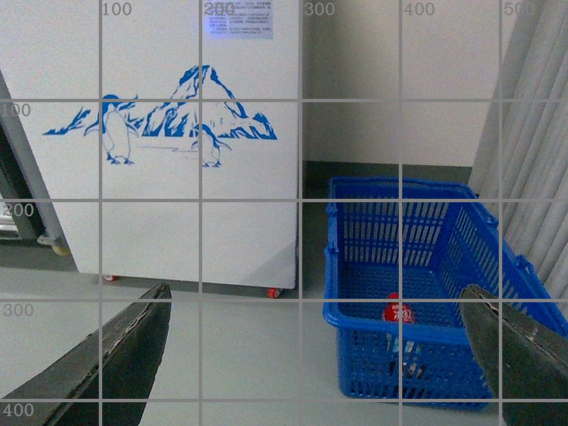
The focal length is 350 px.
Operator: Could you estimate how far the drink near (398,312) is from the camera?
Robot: 0.733 m
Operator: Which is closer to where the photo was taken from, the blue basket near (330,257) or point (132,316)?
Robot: Point (132,316)
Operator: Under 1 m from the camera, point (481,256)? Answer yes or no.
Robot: Yes
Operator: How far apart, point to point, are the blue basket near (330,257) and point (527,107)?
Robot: 0.620 m
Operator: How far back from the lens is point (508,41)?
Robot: 0.880 m
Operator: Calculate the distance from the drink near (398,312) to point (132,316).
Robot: 0.726 m
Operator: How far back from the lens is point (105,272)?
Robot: 0.810 m
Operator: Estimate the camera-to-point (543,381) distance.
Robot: 0.073 m
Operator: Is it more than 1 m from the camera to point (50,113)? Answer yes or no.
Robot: No
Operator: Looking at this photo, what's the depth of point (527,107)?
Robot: 0.828 m
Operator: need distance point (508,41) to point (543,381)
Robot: 1.067 m
